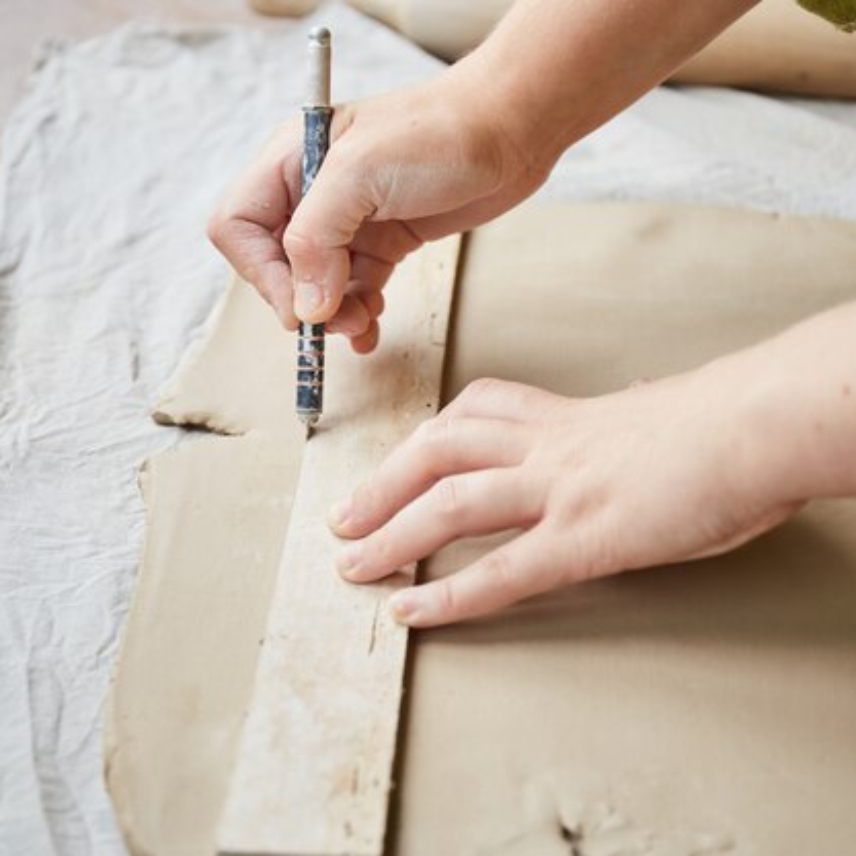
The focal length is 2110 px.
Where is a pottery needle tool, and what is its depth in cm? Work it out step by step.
Location: (310, 167)
Opposite edges: (310, 434), (319, 27)
Apparent size = sqrt((319 - 310)**2 + (434 - 27)**2) = 407 px
Real size ~ 14.0 cm
Depth = focal length * real size / apparent size = 2110 * 14.0 / 407 = 72.6 cm
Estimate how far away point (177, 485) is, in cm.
72.9
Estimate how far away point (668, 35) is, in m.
0.733
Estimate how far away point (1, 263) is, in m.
0.847
